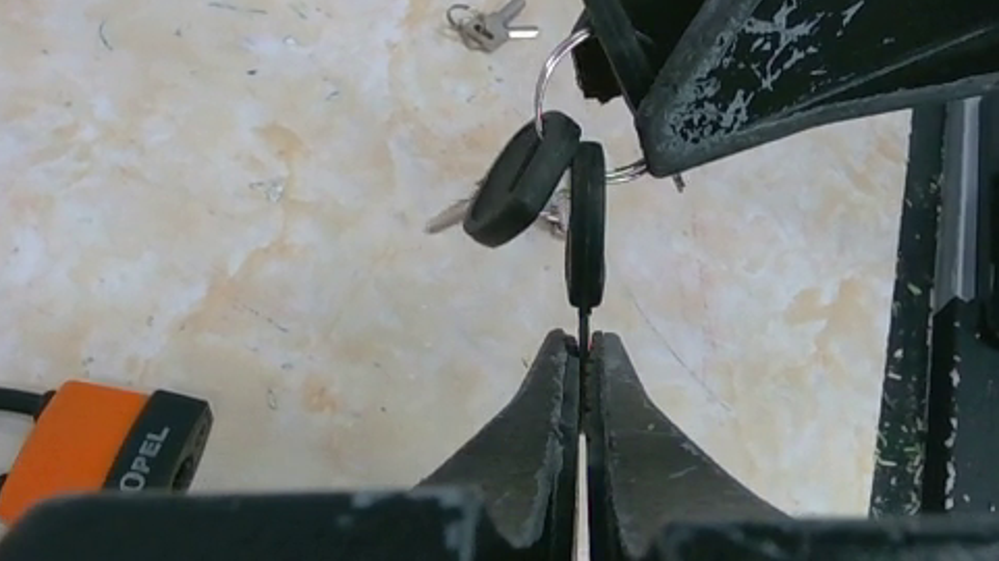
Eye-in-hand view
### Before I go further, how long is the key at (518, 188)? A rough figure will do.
1in

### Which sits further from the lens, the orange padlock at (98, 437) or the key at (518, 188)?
the orange padlock

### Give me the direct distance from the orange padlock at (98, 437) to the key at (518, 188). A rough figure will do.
7in

